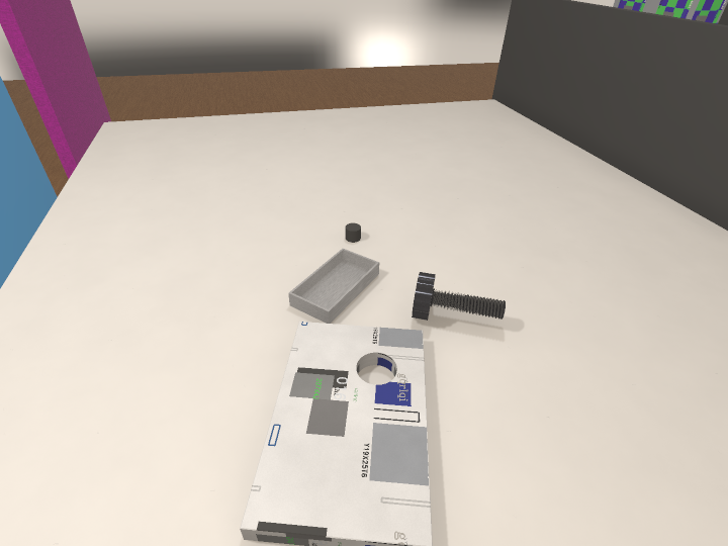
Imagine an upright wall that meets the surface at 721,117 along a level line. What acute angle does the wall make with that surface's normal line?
90 degrees
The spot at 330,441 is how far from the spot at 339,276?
0.216 metres
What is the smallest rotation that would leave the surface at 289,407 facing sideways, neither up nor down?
90 degrees
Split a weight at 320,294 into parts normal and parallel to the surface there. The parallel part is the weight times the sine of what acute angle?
0 degrees
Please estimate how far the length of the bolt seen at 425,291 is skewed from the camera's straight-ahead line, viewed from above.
77 degrees
